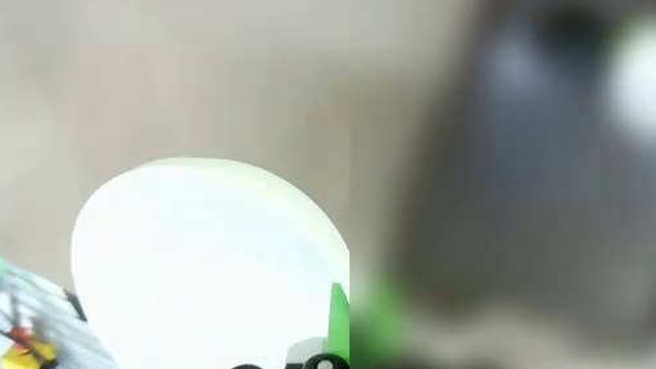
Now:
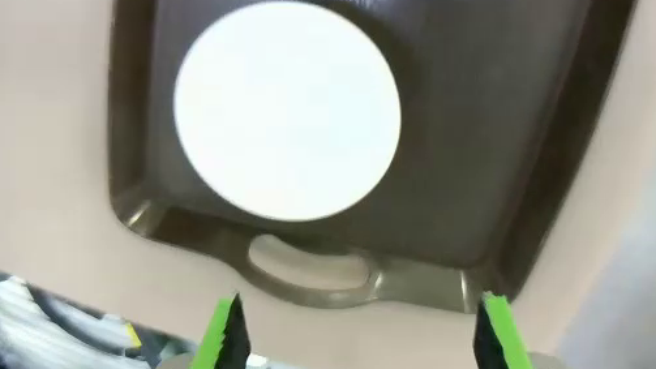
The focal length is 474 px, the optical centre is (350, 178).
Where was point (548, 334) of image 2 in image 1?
out of view
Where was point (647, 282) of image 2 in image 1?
out of view
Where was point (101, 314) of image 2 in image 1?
hidden
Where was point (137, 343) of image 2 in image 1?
out of view
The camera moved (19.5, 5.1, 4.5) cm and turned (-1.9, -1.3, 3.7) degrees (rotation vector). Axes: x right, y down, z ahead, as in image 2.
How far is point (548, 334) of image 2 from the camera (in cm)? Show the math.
Match in image 1: out of view, so can't triangulate
Depth by eye ~ 35.1 cm
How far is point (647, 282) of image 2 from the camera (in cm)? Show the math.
Match in image 1: out of view, so can't triangulate
Depth by eye ~ 138.9 cm
